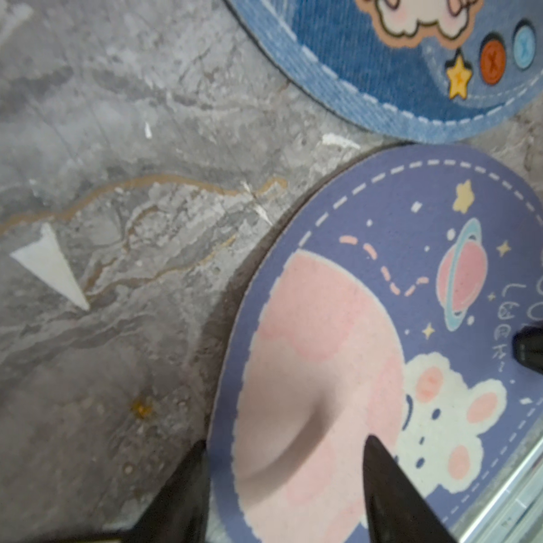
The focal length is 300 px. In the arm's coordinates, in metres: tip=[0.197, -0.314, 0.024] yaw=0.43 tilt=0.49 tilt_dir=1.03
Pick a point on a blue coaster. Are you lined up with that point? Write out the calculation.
Blue coaster: at (404, 276)
Spot straight below the gripper: (280, 433)
Gap right in the picture ≈ 0.047 m
Gap up in the picture ≈ 0.045 m
Picture right, in the arm's axes = (cos(yaw), sin(yaw)) = (cos(0.43), sin(0.43)) = (0.909, 0.417)
Picture up, in the arm's axes = (-sin(yaw), cos(yaw)) = (-0.417, 0.909)
Move = gap right × picture right + gap up × picture up = 0.047 × (0.909, 0.417) + 0.045 × (-0.417, 0.909) = (0.024, 0.061) m
Target = tip + move = (0.197, -0.314) + (0.024, 0.061) = (0.221, -0.253) m
Distance to move = √(0.024² + 0.061²) = 0.066 m
Lined up (within 0.02 m)? 0.066 ≥ 0.02, so no
